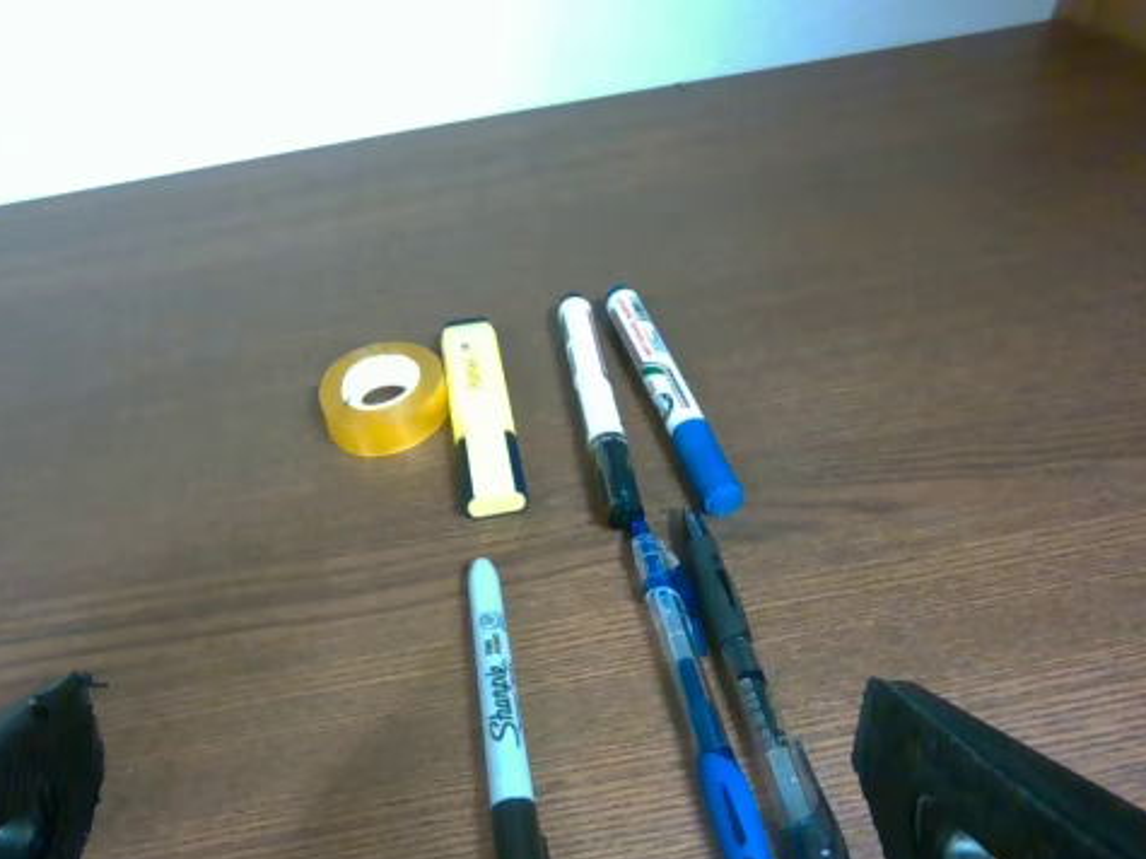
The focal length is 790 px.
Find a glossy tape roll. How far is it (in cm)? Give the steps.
Location: (382, 384)
Endpoints: (319, 399), (445, 399)
Size in the image = 445 - 319 = 126 px
Physical size ≈ 5.5 cm
Distance from the camera = focal length · physical size / size in the image = 790 · 5.5 / 126 = 34.5 cm
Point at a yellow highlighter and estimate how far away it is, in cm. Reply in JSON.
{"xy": [495, 493], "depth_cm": 29.2}
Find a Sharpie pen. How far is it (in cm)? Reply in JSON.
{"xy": [575, 312], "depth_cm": 36.6}
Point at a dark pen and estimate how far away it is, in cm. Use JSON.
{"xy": [799, 831], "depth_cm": 20.4}
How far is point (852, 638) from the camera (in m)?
0.248
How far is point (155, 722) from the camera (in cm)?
25.4
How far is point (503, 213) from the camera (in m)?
0.473
